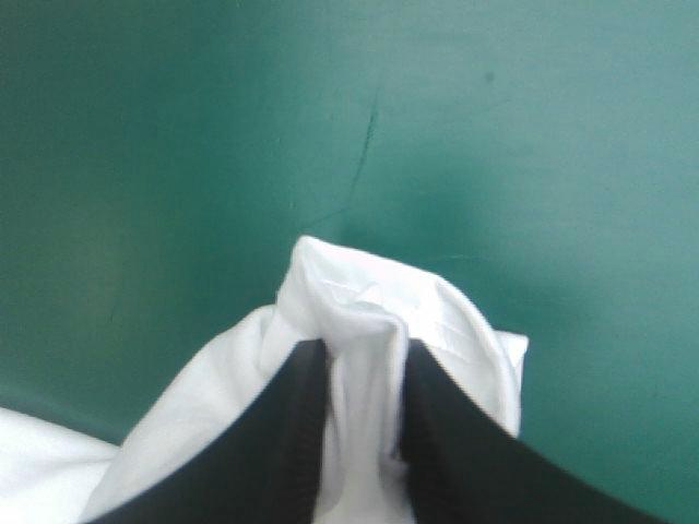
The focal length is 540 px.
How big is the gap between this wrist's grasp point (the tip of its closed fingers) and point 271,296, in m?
0.059

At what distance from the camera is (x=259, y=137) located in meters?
0.168

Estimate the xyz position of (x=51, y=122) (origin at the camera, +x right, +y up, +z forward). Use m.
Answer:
(-0.097, 0.037, 0.178)

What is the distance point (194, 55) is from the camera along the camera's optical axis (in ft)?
0.554

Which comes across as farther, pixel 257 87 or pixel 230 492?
pixel 257 87

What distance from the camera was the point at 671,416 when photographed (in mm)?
159

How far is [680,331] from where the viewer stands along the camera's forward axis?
6.13 inches

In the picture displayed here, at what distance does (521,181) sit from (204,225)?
0.099 metres

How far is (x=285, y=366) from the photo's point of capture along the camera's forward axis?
0.104 m

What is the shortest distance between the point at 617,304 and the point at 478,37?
8.7 cm

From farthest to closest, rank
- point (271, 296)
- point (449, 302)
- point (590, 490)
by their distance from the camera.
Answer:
point (271, 296) → point (449, 302) → point (590, 490)

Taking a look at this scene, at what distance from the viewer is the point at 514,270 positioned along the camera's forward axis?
0.529 feet

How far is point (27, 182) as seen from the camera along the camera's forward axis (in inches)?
7.16

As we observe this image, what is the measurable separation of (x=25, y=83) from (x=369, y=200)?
0.392 feet

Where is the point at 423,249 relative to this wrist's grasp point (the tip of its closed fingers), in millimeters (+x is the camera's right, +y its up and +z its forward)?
(21, 28, 42)

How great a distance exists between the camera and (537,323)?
0.162 m

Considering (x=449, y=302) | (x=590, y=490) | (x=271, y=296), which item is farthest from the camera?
(x=271, y=296)

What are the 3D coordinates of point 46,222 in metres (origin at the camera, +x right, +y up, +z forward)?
(-0.101, 0.005, 0.182)

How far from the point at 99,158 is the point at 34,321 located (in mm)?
61

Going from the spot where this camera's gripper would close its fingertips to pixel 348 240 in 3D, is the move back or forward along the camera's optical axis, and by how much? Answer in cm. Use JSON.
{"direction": "forward", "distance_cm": 4.5}

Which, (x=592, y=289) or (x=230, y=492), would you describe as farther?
(x=592, y=289)

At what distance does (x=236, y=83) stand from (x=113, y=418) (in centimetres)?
12.1

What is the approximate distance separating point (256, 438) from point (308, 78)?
0.377 feet

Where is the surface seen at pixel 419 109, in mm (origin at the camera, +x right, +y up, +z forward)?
(21, 38, 160)

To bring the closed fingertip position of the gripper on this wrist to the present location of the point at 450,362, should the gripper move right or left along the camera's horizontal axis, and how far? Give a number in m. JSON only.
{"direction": "right", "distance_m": 0.025}

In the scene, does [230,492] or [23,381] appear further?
[23,381]

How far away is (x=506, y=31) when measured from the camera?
155 mm
